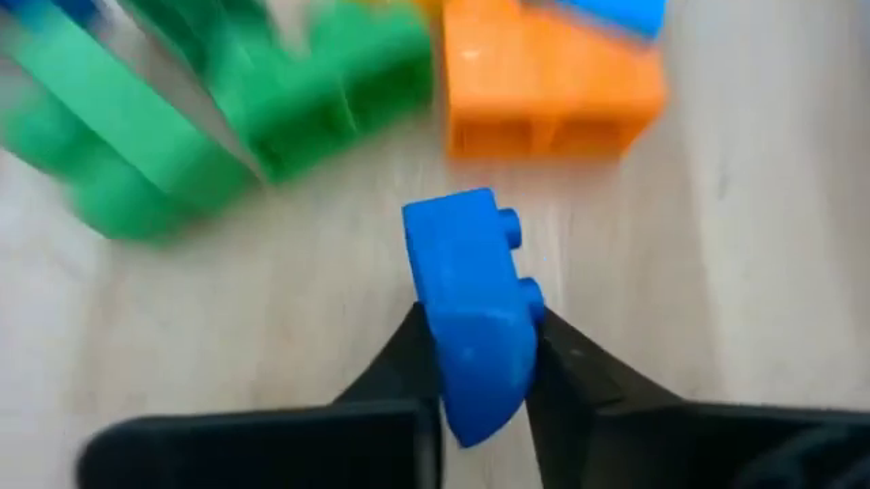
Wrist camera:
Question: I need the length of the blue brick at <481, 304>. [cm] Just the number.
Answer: 4.7

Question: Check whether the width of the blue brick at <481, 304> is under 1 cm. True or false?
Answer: false

